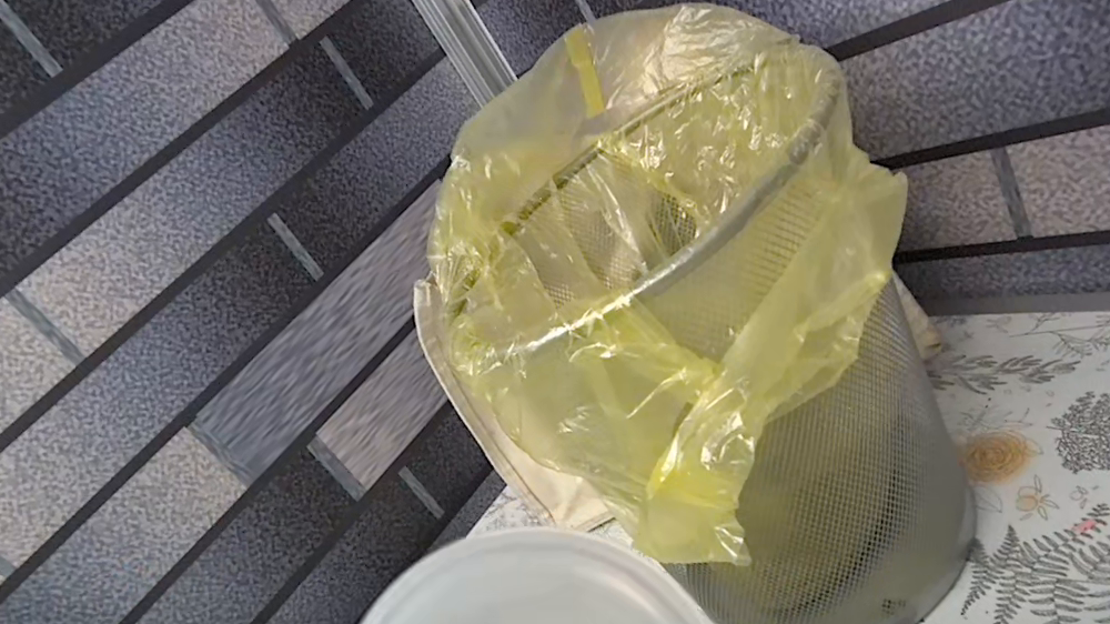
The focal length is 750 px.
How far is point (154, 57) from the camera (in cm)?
64.4
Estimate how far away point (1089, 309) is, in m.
0.519
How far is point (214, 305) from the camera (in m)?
0.683
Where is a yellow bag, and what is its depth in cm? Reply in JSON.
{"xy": [668, 219], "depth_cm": 50.3}
